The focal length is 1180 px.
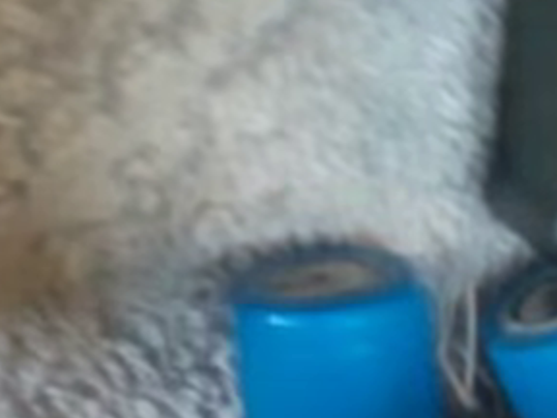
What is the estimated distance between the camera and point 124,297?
111mm

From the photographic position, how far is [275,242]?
11.2 cm

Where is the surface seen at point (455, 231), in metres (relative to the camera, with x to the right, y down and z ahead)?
(0.017, 0.002, 0.115)

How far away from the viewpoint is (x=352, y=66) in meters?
0.109

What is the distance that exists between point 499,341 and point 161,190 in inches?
1.34

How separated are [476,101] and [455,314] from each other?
21 millimetres

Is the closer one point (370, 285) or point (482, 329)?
point (370, 285)

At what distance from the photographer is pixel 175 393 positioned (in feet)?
0.375

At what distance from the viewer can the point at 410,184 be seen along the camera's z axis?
4.45 inches

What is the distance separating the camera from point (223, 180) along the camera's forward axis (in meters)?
0.110

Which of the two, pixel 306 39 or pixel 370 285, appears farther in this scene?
pixel 306 39

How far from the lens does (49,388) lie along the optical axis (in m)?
0.112

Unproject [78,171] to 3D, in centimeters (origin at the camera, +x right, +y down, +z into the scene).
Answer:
(-1.8, -0.3, 10.8)

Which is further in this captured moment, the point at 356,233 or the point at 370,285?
the point at 356,233

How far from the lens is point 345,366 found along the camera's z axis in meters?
0.083

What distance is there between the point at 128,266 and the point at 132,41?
0.021m
